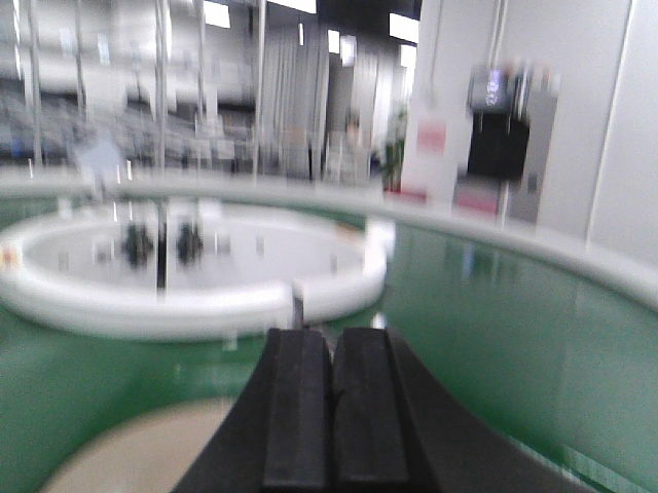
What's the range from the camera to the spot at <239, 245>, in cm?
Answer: The spot at <239, 245> sits about 113.6 cm away.
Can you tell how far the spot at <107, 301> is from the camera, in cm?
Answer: Close to 60.6 cm.
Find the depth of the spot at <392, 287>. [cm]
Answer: I'd say 87.3 cm.
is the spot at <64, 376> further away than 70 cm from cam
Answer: no
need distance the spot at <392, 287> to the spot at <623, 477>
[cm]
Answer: Straight line: 47.8 cm.
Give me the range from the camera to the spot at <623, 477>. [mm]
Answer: I'd say 429 mm.
